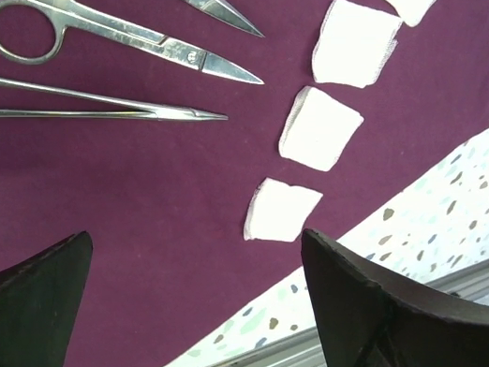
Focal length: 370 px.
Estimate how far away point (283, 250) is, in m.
0.303
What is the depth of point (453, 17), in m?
0.270
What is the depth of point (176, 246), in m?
0.243
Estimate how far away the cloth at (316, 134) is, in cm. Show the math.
True size ≈ 4.9 cm
Opposite edges: (302, 163), (334, 99)
Apparent size = √((334 − 302)² + (163 − 99)²) = 72 px
Depth = focal length × true size ÷ apparent size = 370 × 4.9 ÷ 72 = 25.2 cm
